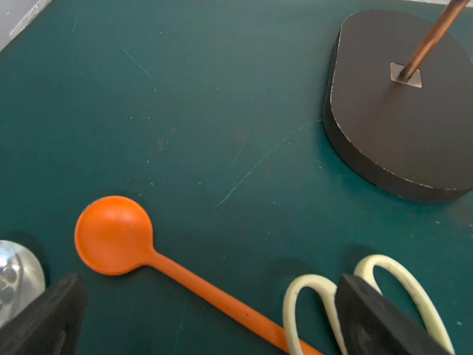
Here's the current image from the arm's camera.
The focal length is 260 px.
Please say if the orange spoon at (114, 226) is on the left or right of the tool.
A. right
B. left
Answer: B.
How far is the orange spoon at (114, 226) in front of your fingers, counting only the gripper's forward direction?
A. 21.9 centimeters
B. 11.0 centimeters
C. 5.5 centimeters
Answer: C.
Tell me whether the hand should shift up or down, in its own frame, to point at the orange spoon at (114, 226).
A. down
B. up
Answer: A.
